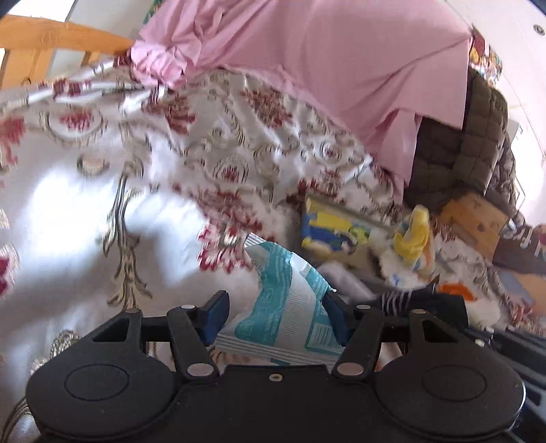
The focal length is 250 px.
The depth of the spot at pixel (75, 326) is 4.2 inches.
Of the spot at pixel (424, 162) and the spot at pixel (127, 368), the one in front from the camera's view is the spot at pixel (127, 368).
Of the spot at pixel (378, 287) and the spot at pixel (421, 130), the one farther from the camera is the spot at pixel (421, 130).
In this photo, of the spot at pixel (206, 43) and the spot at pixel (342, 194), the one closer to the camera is the spot at pixel (342, 194).
